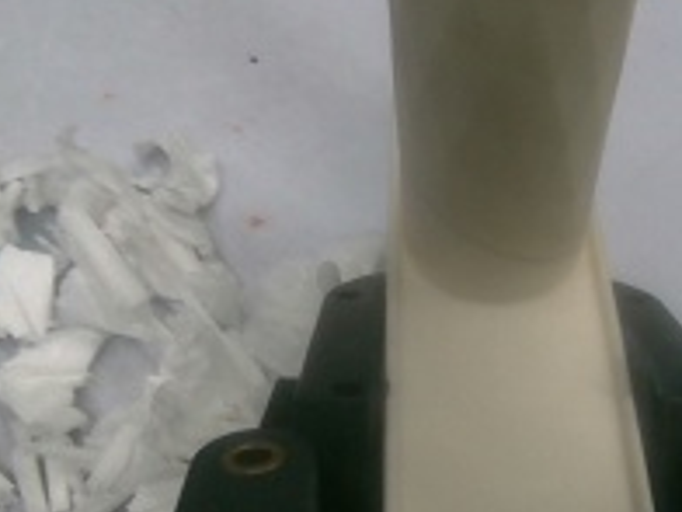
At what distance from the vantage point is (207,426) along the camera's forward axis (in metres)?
0.163

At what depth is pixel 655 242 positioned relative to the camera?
0.207m

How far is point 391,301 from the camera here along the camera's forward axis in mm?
95

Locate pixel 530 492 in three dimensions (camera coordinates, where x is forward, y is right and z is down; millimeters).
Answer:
(74, 19, 24)

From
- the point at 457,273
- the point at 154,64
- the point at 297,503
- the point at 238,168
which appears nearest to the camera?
the point at 297,503

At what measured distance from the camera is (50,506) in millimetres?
152

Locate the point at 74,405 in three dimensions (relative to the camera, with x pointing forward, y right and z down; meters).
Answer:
(0.165, -0.056, 0.032)

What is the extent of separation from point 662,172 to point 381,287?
151 millimetres

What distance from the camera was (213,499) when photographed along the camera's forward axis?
0.217 feet

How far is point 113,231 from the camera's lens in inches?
7.65

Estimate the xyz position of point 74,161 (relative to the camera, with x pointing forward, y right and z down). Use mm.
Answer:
(209, -69, -24)

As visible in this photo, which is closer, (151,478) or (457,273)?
(457,273)

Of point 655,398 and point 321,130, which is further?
point 321,130

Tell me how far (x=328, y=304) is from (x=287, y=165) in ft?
0.380

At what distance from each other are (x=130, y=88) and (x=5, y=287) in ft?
0.242

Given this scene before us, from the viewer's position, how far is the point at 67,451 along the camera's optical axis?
0.520 feet

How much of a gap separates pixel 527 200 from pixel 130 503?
107mm

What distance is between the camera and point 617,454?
7.6 centimetres

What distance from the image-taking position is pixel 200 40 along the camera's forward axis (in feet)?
0.796

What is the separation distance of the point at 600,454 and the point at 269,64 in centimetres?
18.7

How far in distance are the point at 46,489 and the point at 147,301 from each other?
0.048 meters

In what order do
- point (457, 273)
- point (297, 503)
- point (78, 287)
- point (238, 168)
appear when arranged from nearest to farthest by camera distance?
point (297, 503)
point (457, 273)
point (78, 287)
point (238, 168)

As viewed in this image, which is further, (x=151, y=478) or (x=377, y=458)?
(x=151, y=478)
